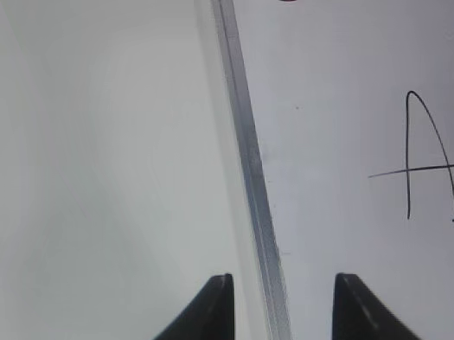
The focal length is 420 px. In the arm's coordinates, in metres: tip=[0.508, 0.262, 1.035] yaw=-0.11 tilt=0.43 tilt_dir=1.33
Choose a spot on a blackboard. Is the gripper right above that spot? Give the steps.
Blackboard: at (259, 200)
Spot straight below the gripper: (262, 244)
Offset right in the image ~ -0.003 m
Offset up in the image ~ 0.039 m
Image right, in the arm's axes = (cos(yaw), sin(yaw)) = (cos(-0.11), sin(-0.11)) = (0.994, -0.110)
Image up, in the arm's axes = (-sin(yaw), cos(yaw)) = (0.110, 0.994)
Move = offset right * image right + offset up * image up = -0.003 * (0.994, -0.110) + 0.039 * (0.110, 0.994) = (0.001, 0.039) m
New position = tip + move = (0.508, 0.262) + (0.001, 0.039) = (0.509, 0.301) m
Length of the move = sqrt(0.001**2 + 0.039**2) = 0.039 m
Lined up (within 0.02 m)? 0.039 >= 0.02, so no
